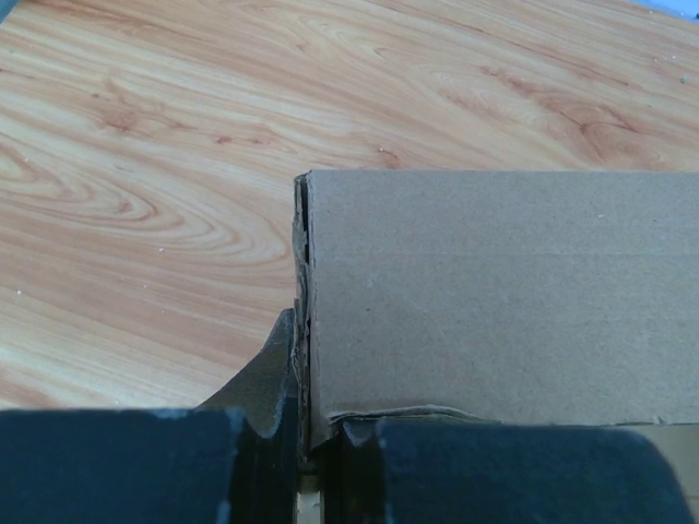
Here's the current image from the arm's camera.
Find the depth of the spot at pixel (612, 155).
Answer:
Roughly 36.4 centimetres from the viewpoint.
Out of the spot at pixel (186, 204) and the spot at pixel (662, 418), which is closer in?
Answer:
The spot at pixel (662, 418) is the nearer one.
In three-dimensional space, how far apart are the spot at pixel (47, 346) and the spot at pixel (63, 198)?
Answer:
Close to 9.1 centimetres.
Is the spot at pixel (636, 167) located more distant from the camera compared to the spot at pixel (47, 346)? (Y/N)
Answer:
Y.
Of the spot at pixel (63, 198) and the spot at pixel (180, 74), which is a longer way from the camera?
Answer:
I'd go with the spot at pixel (180, 74).
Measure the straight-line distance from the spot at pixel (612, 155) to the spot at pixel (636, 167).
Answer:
Around 2.0 centimetres.
